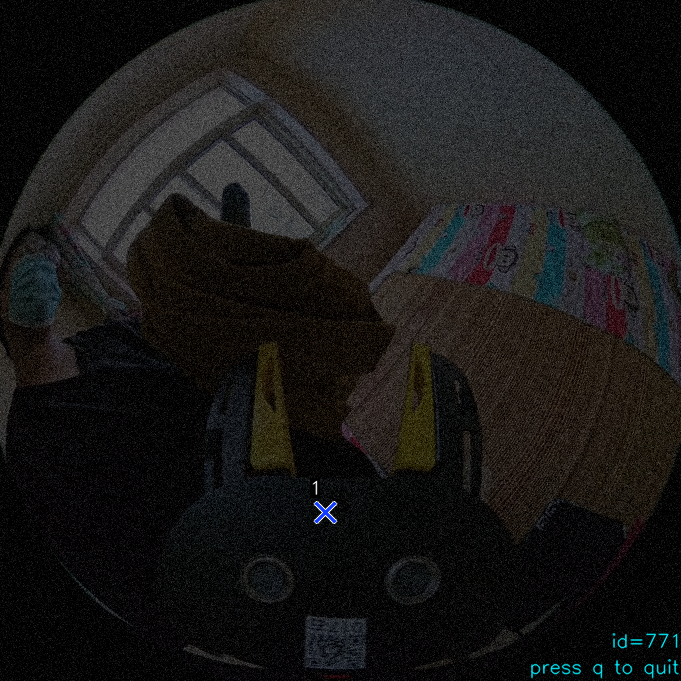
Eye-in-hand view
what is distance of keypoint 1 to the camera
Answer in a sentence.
The camera sees keypoint 1 at a depth of 4.1 cm.

